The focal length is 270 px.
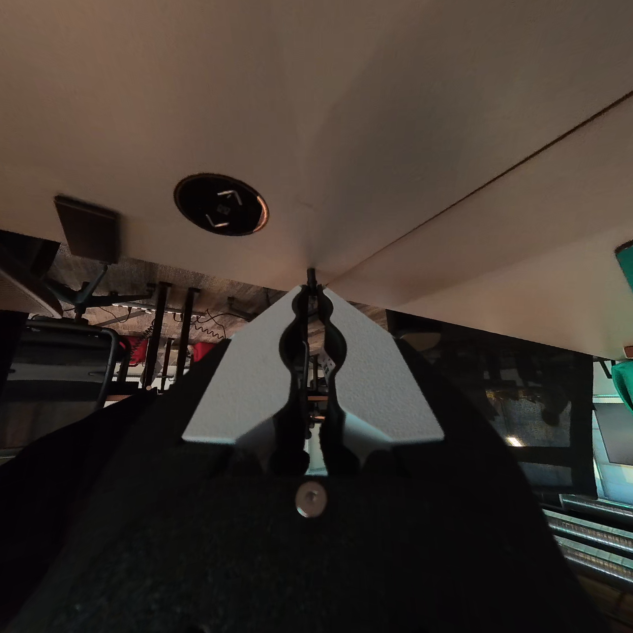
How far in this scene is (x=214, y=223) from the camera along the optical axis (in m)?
0.114

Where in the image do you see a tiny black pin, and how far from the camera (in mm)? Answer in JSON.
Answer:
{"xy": [310, 275], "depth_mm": 154}

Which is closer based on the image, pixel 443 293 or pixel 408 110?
pixel 408 110

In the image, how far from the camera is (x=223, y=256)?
14.0 cm

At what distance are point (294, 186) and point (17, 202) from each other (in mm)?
105

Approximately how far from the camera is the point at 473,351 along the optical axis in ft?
2.222

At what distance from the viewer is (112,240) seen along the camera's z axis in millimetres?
119

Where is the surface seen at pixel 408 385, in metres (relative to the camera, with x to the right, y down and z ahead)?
(0.027, 0.020, 0.078)

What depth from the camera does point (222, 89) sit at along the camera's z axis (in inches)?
2.59

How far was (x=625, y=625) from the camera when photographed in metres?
2.807

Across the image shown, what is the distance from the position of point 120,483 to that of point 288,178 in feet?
0.315

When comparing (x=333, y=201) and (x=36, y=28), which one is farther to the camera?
(x=333, y=201)

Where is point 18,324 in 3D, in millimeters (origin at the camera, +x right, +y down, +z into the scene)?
(-429, 12, 383)

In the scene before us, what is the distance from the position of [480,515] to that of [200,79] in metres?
0.112

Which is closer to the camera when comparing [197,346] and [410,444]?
[410,444]

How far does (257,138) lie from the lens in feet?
0.256

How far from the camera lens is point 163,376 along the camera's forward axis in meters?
3.343

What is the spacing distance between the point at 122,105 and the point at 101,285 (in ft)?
7.431

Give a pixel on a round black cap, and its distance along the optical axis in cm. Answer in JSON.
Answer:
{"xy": [221, 204], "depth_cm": 10.4}
